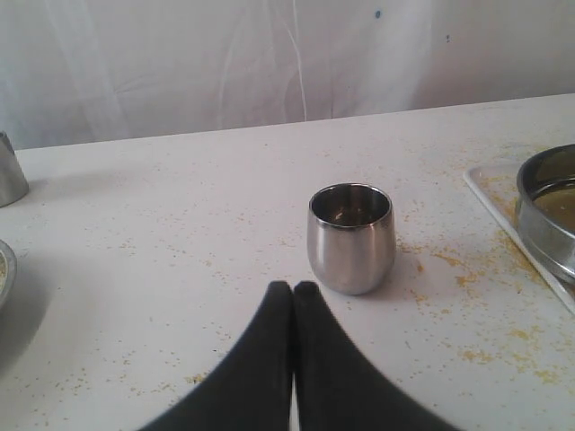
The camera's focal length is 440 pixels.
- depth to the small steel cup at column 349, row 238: 33.4 centimeters
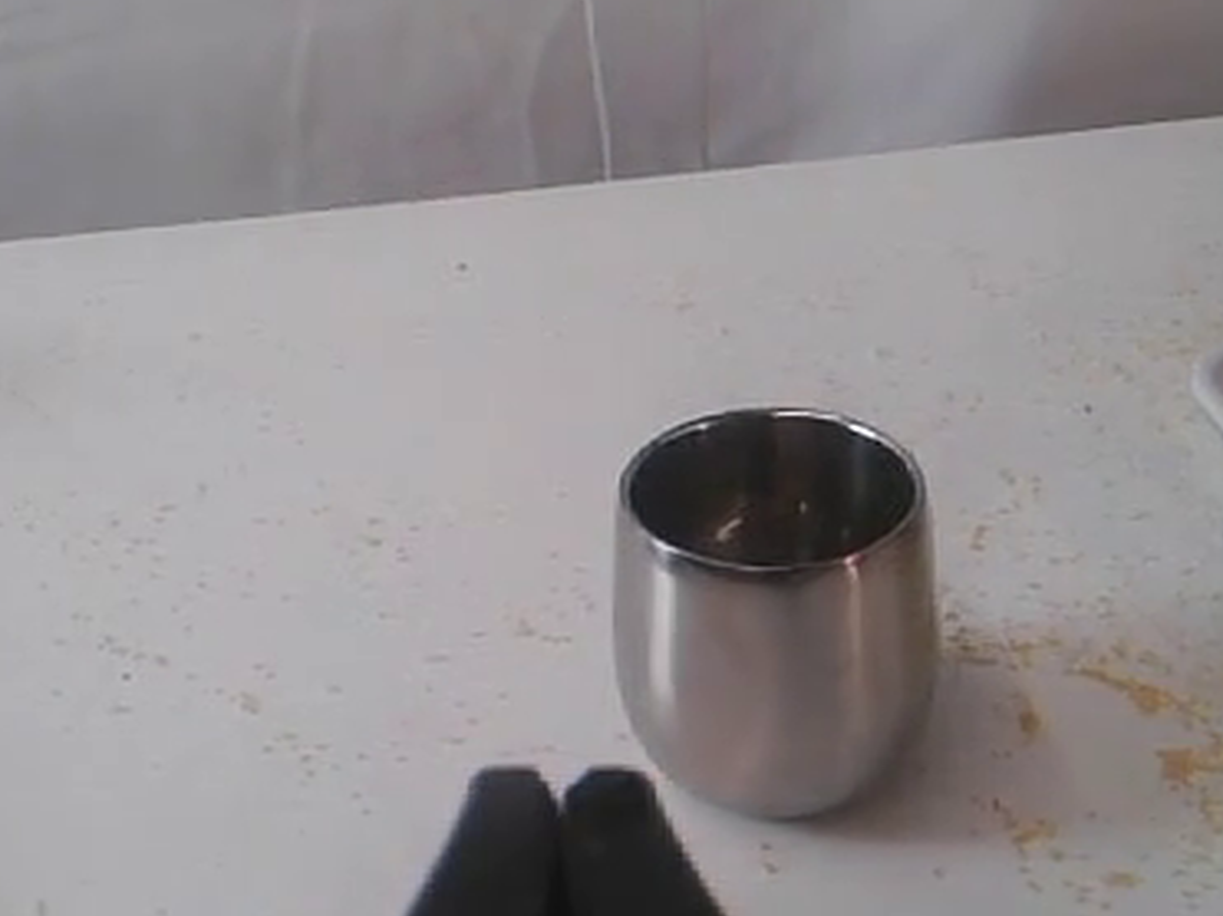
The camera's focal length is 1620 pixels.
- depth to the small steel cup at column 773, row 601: 33.3 centimeters
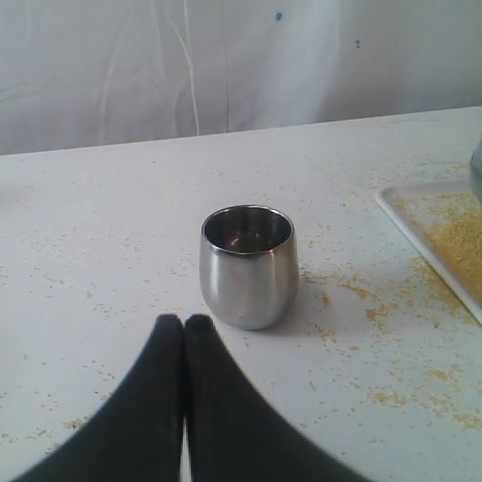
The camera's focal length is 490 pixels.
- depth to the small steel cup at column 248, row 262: 33.2 centimeters
